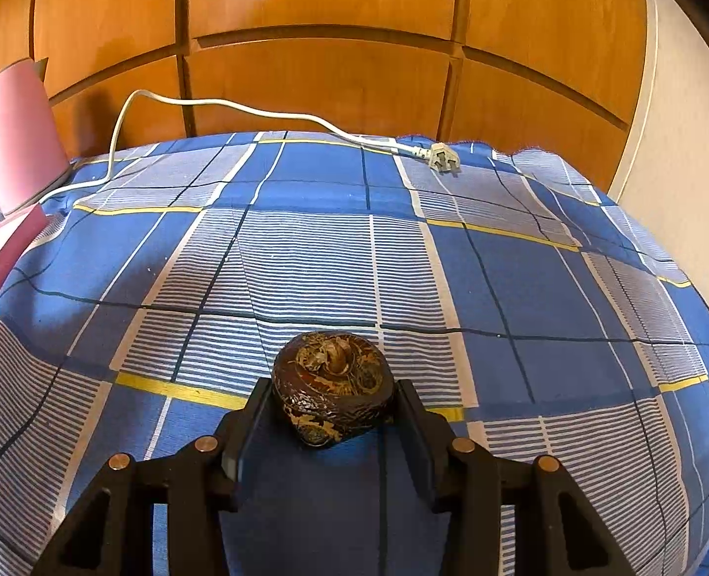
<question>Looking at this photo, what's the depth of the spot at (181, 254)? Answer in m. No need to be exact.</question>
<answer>roughly 0.18 m</answer>
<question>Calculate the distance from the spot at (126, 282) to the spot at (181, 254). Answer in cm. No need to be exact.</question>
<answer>roughly 4 cm</answer>
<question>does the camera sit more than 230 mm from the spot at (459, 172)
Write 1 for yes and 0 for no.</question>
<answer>1</answer>
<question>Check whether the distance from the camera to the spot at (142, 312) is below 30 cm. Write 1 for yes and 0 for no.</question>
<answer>1</answer>
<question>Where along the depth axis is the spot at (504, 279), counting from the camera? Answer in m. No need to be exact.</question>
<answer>roughly 0.19 m</answer>
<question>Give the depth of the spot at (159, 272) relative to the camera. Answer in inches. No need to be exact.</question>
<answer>roughly 6 in</answer>
